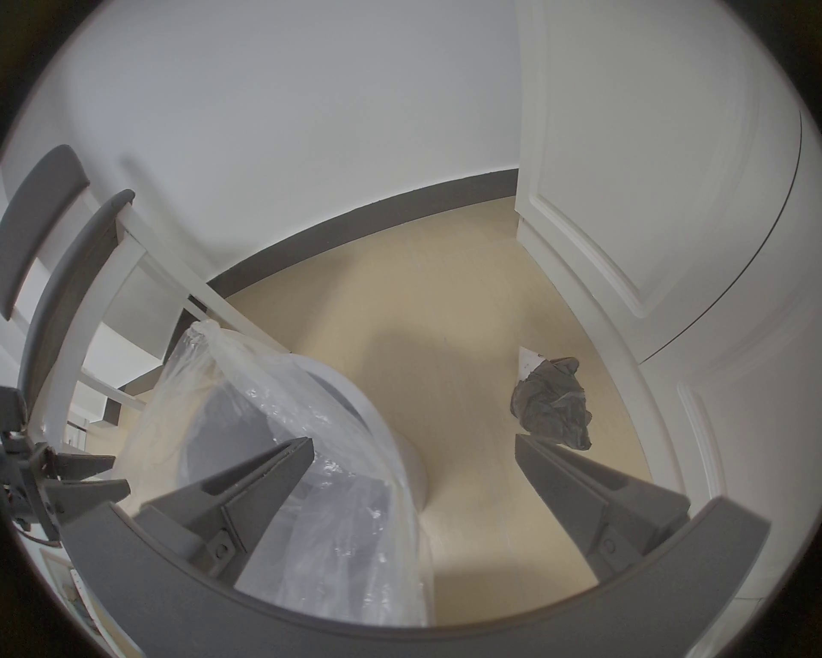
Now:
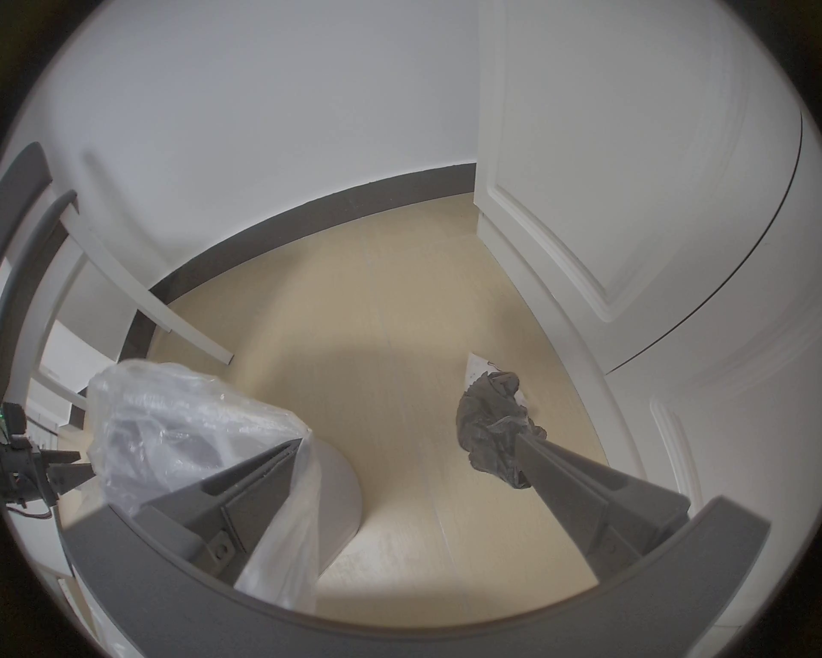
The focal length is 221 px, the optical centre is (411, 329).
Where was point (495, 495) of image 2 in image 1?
hidden
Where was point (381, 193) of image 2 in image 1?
[424, 200]
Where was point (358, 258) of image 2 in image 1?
[407, 261]
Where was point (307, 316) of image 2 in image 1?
[363, 315]
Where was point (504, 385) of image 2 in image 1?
[567, 367]
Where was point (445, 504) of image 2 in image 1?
[501, 483]
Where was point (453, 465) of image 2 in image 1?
[507, 447]
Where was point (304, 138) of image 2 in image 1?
[353, 148]
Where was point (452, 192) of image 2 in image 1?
[491, 197]
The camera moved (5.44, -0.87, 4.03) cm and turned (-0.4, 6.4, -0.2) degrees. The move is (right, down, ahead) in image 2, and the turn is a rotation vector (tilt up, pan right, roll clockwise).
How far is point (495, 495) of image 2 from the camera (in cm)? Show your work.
Same point in image 1: hidden, so can't triangulate
Depth ≈ 23.8 cm
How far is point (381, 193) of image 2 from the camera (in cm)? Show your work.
Same point in image 1: (424, 200)
Lens distortion: too large to triangulate
Depth ≈ 54.2 cm
